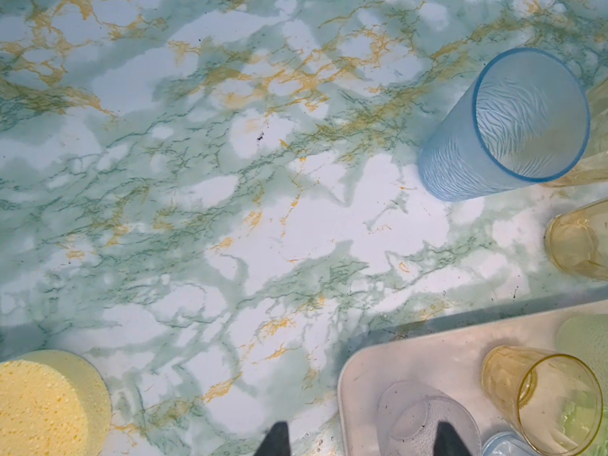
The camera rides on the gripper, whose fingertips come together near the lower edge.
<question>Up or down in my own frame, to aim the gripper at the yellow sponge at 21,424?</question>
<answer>Shift down.</answer>
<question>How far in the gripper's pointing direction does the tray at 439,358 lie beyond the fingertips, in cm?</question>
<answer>Looks like 20.3 cm.</answer>
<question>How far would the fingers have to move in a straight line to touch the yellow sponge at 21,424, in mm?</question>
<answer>My estimate: 310 mm.</answer>
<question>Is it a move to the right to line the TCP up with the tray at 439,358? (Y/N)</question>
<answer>Y</answer>
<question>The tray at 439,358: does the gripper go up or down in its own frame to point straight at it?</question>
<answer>Move the gripper down.</answer>
